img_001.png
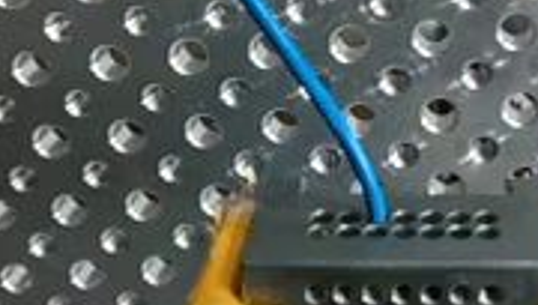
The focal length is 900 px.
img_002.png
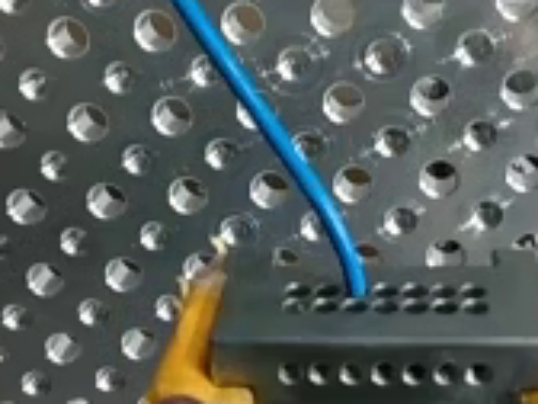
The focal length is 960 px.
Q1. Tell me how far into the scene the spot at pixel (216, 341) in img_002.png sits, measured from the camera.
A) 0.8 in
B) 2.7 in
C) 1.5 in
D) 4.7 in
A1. D) 4.7 in

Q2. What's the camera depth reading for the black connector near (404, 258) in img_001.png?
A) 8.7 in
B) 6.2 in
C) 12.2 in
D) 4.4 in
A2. D) 4.4 in

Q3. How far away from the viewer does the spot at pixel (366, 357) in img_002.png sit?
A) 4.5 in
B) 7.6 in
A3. A) 4.5 in

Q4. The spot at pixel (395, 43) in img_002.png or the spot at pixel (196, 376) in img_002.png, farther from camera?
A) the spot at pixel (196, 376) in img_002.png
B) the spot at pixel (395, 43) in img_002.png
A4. B) the spot at pixel (395, 43) in img_002.png

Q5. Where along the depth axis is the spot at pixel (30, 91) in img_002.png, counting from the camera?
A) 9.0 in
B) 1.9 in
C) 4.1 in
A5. A) 9.0 in

